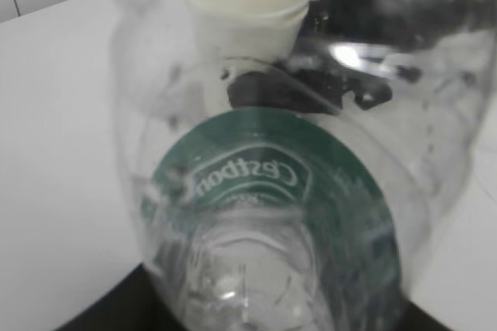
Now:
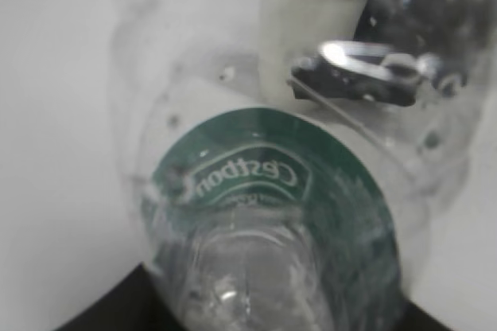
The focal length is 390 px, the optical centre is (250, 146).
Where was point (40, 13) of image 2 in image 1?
out of view
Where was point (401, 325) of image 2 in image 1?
on the gripper
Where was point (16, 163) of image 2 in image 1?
out of view
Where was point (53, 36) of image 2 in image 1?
out of view
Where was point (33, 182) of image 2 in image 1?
out of view
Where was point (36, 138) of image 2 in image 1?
out of view
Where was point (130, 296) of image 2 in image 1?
on the gripper
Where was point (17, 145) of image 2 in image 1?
out of view
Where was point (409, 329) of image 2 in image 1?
on the gripper
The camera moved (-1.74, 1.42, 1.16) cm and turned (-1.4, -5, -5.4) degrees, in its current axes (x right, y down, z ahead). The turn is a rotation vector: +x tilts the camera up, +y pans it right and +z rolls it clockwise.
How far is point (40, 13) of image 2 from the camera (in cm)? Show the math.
Match in image 1: out of view, so can't triangulate
Depth by eye ~ 35.3 cm
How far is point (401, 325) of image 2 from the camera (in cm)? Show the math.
Match in image 1: it moves with the camera, so can't triangulate
Depth by eye ~ 7.3 cm
